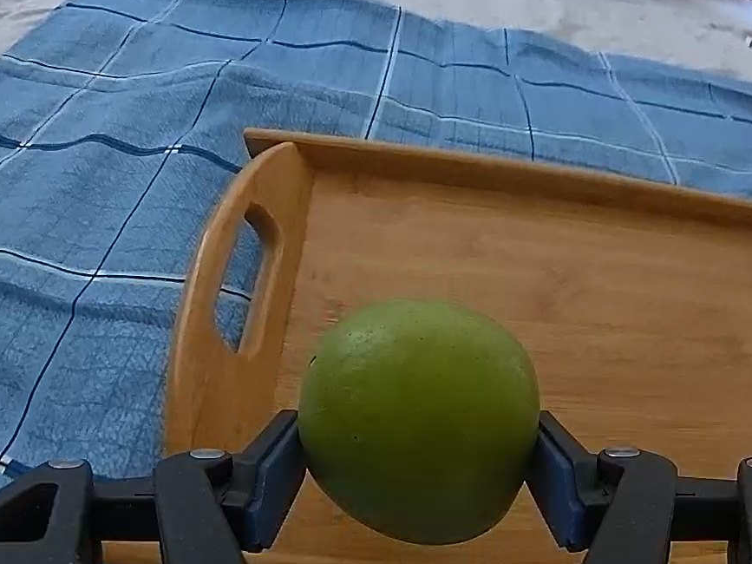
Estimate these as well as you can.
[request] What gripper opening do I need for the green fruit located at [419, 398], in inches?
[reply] About 2 in
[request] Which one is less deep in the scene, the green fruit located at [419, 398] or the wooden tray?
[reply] The green fruit
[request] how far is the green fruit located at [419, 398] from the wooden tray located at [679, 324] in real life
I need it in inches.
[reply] About 9 in
